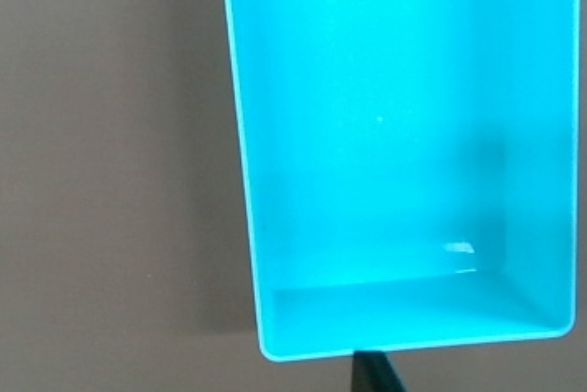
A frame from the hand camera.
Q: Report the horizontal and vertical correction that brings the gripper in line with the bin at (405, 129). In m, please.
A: 0.183 meters to the right, then 0.016 meters up
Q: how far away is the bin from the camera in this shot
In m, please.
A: 0.555 meters
